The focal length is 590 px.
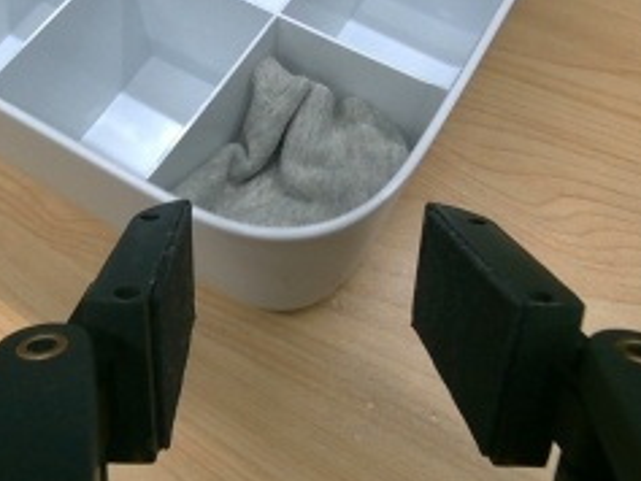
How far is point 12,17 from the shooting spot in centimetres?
23.6

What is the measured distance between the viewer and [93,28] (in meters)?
0.20

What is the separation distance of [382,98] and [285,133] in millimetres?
33

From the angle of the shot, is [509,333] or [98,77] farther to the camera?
[98,77]

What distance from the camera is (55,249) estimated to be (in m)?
0.20

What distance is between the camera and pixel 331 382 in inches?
7.63

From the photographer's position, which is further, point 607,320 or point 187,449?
point 607,320

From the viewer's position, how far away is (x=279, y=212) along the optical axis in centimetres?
18.8

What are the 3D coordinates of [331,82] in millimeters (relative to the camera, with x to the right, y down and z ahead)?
(3, -52, 194)

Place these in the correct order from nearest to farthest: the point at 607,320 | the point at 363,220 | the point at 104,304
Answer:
the point at 104,304 → the point at 363,220 → the point at 607,320

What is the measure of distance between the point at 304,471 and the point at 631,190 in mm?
158

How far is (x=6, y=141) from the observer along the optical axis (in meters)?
0.17

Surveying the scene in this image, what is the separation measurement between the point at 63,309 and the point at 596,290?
0.605 feet

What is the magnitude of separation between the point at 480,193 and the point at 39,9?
0.20 metres

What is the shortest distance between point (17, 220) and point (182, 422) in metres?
0.10

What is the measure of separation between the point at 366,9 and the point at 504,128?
7.7 centimetres

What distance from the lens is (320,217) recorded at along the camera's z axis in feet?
0.61

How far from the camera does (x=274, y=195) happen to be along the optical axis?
19.1cm

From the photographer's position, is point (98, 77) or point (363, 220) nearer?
point (363, 220)

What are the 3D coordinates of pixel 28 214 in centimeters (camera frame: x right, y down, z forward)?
(-10.9, -1.0, 20.9)

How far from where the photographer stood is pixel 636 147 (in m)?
0.24

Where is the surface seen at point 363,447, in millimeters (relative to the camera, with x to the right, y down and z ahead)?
(13, 65, 187)

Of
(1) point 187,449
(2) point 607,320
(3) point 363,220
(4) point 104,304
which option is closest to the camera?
(4) point 104,304
